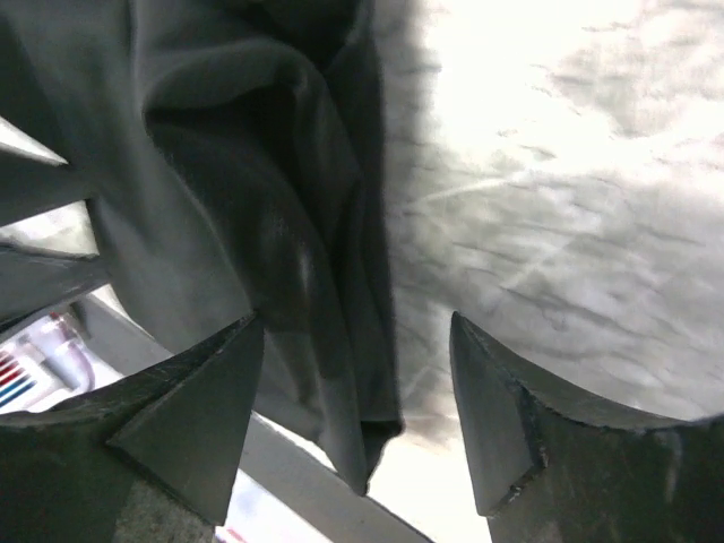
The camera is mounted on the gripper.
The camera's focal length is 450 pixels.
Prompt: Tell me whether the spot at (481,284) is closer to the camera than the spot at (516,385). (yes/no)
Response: No

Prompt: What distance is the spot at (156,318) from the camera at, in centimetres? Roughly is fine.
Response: Approx. 26 centimeters

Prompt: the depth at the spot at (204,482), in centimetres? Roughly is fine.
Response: Approx. 10 centimeters

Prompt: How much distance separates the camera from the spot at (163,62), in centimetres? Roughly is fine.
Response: Approx. 10 centimeters

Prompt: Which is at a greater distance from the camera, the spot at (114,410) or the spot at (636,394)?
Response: The spot at (636,394)

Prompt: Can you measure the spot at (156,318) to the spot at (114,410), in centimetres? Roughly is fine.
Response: Approx. 20 centimeters

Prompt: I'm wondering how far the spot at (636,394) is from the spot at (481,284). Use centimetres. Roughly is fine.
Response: Approx. 5 centimeters

